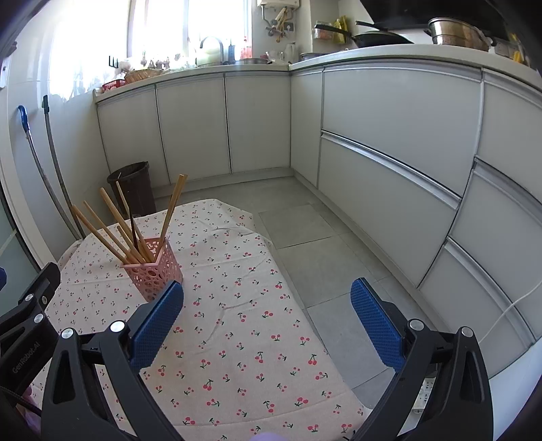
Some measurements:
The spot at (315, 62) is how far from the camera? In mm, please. 737mm.
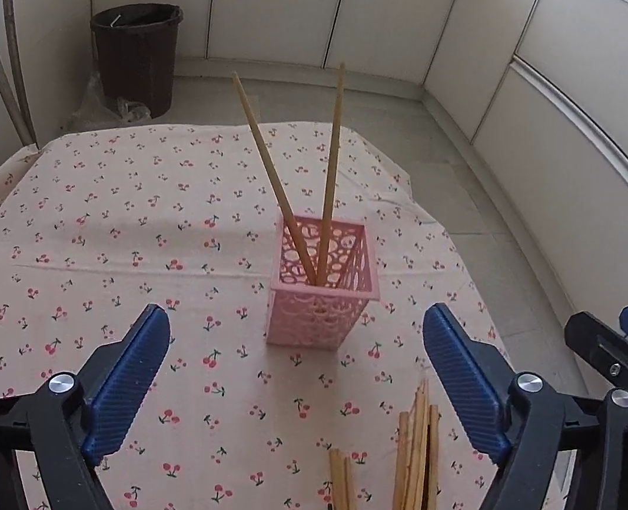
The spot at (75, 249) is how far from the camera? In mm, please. 329mm.
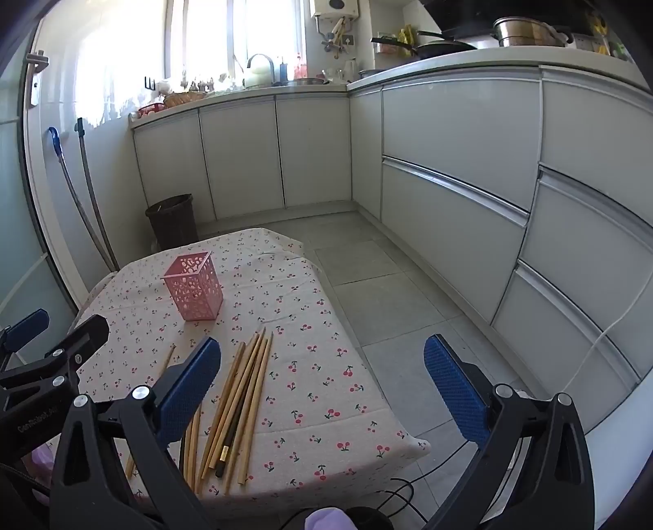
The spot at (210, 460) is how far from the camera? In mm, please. 201mm.
